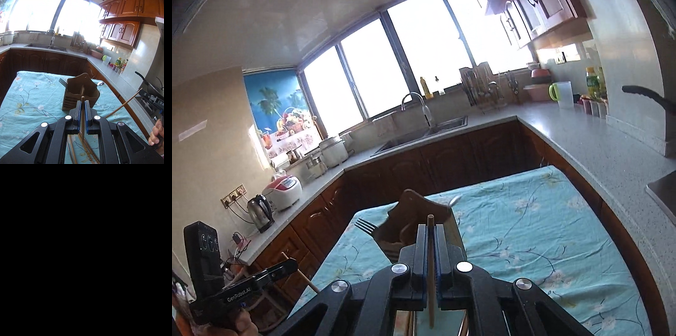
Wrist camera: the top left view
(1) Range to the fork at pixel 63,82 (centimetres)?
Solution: Maybe 27.9 cm.
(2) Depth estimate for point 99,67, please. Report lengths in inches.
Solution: The camera is 40.9 in from point 99,67.
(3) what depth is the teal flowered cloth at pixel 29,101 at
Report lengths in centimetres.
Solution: Somewhere near 31.1 cm.
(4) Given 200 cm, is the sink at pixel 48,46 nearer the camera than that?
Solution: yes
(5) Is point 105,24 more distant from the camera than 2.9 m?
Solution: no
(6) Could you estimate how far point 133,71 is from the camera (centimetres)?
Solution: I'd say 79.9 cm.
